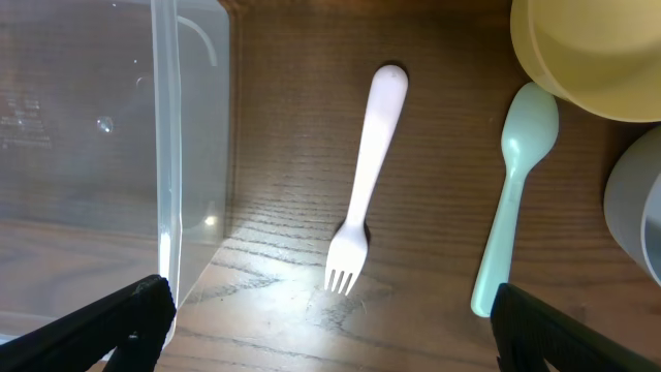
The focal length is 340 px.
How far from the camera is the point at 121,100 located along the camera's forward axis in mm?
220

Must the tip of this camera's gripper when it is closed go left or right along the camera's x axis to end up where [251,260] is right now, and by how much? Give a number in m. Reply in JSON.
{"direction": "left", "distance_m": 0.055}

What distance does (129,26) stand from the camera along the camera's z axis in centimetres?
20.9

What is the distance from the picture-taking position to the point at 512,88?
0.204 meters

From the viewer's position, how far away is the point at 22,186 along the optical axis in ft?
0.786

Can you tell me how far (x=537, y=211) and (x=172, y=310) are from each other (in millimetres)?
221

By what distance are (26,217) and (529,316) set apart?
0.317m

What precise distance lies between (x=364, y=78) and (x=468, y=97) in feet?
0.215

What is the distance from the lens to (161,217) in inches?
9.34

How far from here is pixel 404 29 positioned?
7.88 inches

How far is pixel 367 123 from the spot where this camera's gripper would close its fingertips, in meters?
0.138

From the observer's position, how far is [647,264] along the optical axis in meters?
0.176

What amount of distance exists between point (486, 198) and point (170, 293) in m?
0.196

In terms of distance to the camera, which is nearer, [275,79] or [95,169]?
[275,79]

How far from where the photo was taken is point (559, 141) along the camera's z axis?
8.21 inches

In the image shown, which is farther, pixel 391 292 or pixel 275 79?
pixel 391 292

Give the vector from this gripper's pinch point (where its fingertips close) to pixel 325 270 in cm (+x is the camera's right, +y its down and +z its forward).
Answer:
(-0.1, 2.6, 14.5)

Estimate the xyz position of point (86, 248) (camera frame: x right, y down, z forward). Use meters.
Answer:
(-0.180, 0.048, 0.248)

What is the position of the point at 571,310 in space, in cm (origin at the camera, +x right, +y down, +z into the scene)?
(17.3, 8.9, 23.4)

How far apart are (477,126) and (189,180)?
0.194m

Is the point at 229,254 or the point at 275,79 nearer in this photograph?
the point at 275,79

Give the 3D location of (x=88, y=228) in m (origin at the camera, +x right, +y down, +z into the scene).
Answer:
(-0.176, 0.033, 0.244)

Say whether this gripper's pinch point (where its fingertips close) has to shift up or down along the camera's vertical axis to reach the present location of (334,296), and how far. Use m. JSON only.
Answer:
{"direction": "down", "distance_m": 0.046}

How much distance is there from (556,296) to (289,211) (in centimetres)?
19.5

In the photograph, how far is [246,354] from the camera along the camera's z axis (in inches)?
10.27
